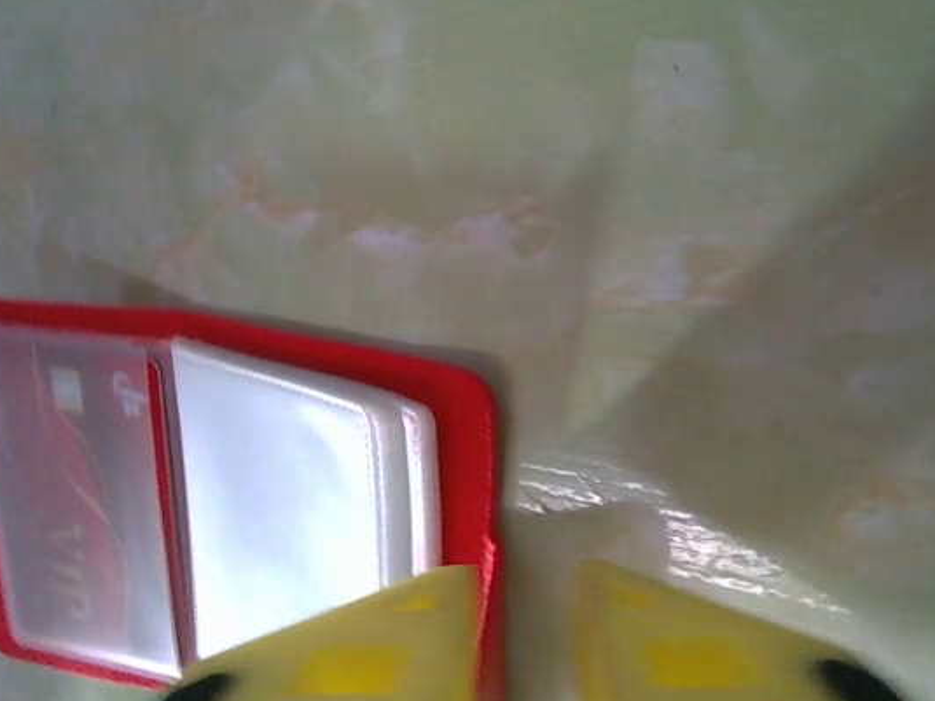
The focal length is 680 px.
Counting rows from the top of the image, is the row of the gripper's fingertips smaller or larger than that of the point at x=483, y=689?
The row number is smaller for the gripper's fingertips.
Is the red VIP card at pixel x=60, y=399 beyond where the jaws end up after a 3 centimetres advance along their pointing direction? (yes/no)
Yes
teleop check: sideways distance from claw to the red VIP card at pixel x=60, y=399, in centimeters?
Something like 11 centimetres to the left.
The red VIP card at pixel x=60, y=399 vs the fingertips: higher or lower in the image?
The red VIP card at pixel x=60, y=399 is higher in the image.
